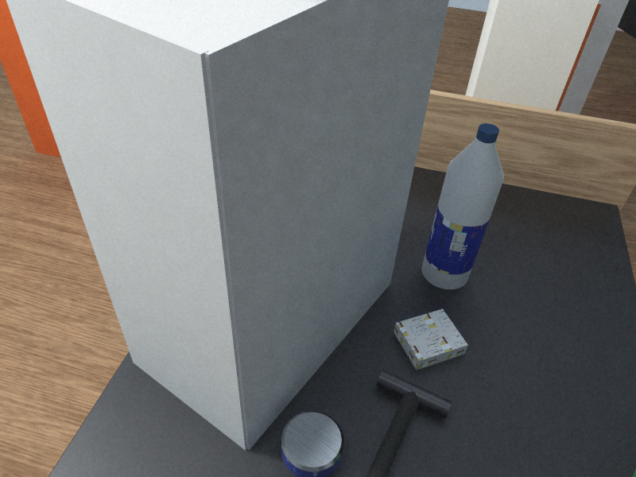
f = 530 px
Distance of point (x=349, y=318) from the lens?
Answer:
~84.8 cm
Please report how much more distance separates the camera from the can at (x=312, y=444) than from point (x=170, y=163).
Answer:
~27.0 cm
what depth is the box at (x=430, y=339) at
Answer:
~84.6 cm
Please tell me the depth of the bottle at (x=463, y=211) as seen from the camera.
Answer:
~83.6 cm
Who is nearer to the camera, point (x=300, y=355) or point (x=441, y=325)?
Answer:
point (x=300, y=355)
Would you say point (x=499, y=210) lies more than 60 cm from where the camera is? (yes/no)
Answer:
yes
Find the distance between point (x=463, y=462) and the camera.
Answer:
~73.0 cm
